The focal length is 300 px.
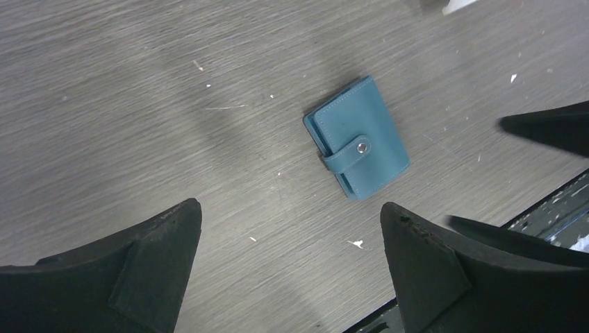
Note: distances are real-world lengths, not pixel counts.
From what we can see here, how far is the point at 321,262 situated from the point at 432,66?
0.244m

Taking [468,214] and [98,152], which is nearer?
[98,152]

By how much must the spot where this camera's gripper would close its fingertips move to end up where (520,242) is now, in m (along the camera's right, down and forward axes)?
(0.135, 0.026, 0.024)

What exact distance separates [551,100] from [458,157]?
167 mm

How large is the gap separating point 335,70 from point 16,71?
24.8 cm

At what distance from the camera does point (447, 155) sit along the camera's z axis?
0.355 metres

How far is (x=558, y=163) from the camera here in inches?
16.85

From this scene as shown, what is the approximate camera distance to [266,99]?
27.1cm

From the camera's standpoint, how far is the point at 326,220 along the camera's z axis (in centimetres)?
31.9

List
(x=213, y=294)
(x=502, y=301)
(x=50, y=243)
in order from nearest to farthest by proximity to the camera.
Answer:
(x=502, y=301), (x=50, y=243), (x=213, y=294)

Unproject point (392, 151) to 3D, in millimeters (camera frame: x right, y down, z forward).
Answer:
(99, -17, 304)

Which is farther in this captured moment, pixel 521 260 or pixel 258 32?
pixel 258 32

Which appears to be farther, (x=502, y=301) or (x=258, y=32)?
(x=258, y=32)

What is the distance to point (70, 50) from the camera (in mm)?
216

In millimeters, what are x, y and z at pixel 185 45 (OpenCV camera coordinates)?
(-88, -99, 240)

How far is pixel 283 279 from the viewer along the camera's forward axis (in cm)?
31.6

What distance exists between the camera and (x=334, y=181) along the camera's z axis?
31.2 centimetres

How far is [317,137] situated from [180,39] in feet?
0.469

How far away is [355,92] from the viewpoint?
0.278 m

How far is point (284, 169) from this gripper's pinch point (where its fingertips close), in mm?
142

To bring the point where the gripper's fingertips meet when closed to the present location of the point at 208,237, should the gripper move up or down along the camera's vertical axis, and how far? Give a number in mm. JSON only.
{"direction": "down", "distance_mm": 47}

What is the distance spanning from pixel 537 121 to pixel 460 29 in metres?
0.162

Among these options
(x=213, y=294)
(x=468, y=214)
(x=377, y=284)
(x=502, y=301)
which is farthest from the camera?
(x=468, y=214)

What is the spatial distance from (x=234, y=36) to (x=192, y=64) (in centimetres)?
4.2

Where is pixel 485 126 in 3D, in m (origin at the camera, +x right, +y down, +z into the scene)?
(0.235, -0.051, 0.366)

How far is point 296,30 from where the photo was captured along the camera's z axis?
0.267m

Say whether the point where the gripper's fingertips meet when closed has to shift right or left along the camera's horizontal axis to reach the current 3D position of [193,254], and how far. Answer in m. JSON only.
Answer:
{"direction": "left", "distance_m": 0.044}
